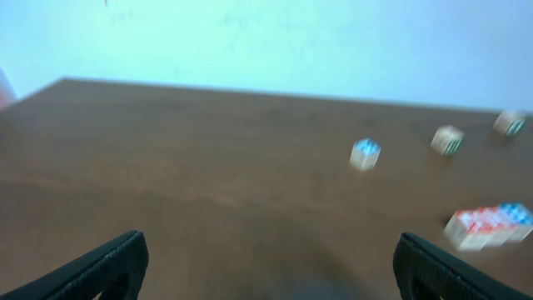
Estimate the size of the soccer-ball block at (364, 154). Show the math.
True span ≈ 5.0 cm
Endpoints: (359, 169), (370, 139)
Span in pixels = √((370 - 359)² + (169 - 139)²) = 32 px
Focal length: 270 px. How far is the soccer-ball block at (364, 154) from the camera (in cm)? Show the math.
Distance = focal length × true span / span in pixels = 270 × 5.0 / 32 = 42.2 cm
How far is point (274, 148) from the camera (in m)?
0.456
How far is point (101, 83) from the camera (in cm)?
64.9
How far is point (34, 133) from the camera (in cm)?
46.7
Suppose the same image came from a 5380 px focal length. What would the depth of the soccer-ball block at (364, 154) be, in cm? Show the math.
Distance = focal length × true span / span in pixels = 5380 × 5.0 / 32 = 840.6 cm
